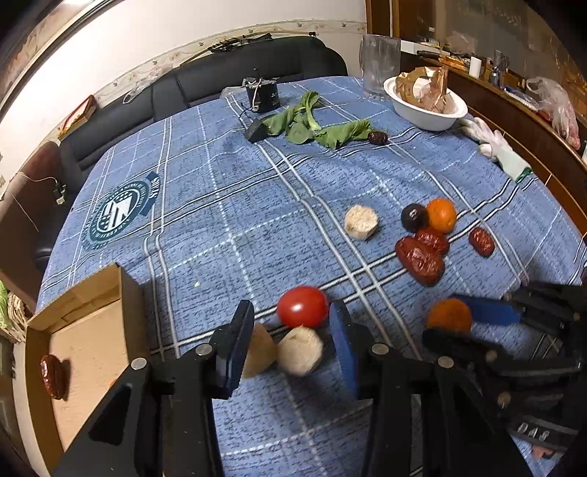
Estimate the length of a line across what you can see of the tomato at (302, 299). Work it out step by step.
Actual size ≈ 2.4 cm
Opposite edges: (302, 285), (302, 325)
Size in the image = 325 - 285 = 40 px
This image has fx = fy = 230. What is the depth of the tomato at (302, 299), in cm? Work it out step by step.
Distance = focal length · actual size / size in the image = 230 · 2.4 / 40 = 13.8 cm
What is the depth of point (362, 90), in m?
0.388
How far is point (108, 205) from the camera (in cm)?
26.2
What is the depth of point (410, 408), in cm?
4.7
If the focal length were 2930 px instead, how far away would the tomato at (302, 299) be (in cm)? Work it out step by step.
Distance = focal length · actual size / size in the image = 2930 · 2.4 / 40 = 175.8 cm
